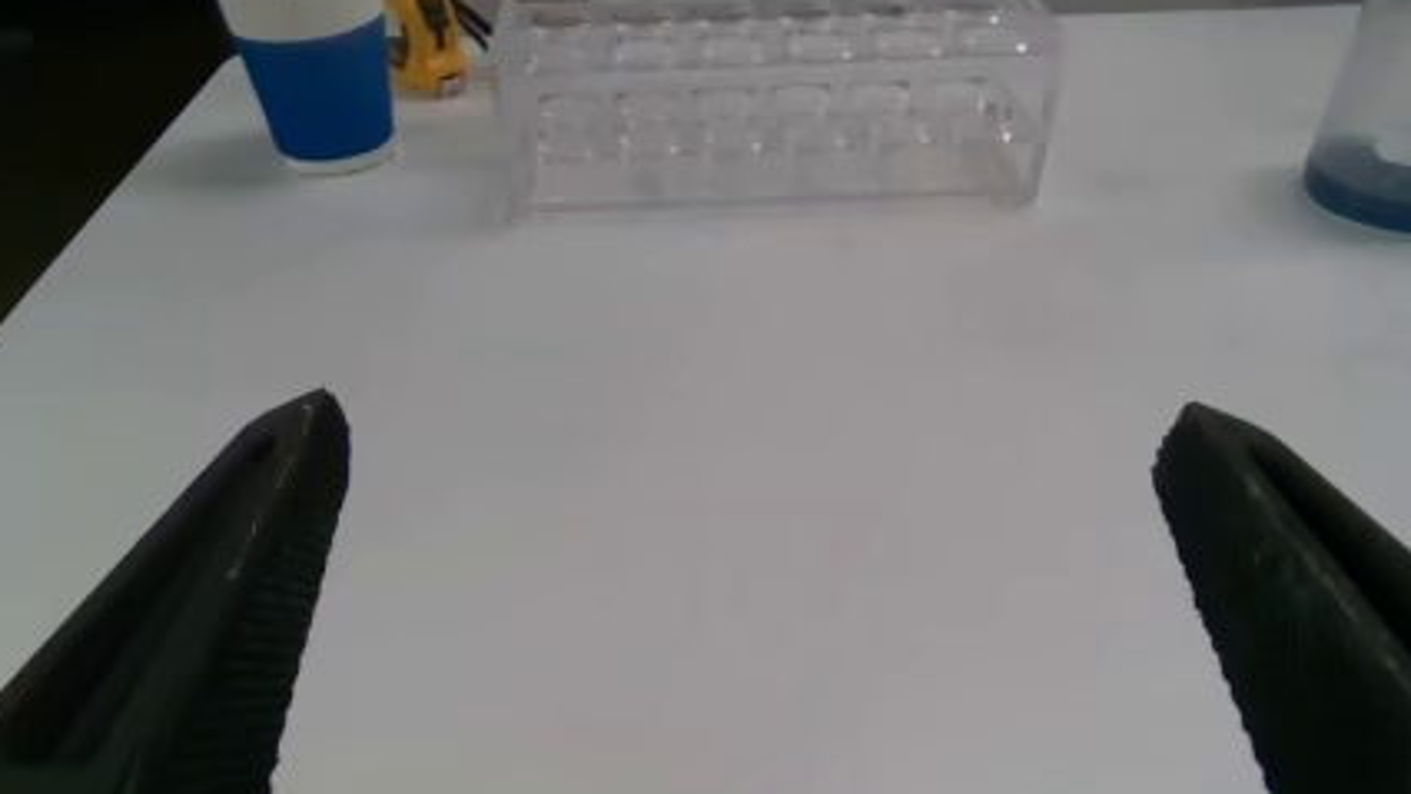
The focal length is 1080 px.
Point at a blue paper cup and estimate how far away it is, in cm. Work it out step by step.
Position in the image: (307, 24)
Edges: (248, 69), (382, 48)
Span in the image = sqrt((382 - 248)^2 + (69 - 48)^2) = 136 px
Real span ≈ 6.2 cm
Depth = focal length * real span / span in the image = 1080 * 6.2 / 136 = 49.2 cm
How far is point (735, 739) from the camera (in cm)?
26.7
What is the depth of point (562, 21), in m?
0.498
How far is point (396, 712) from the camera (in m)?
0.278
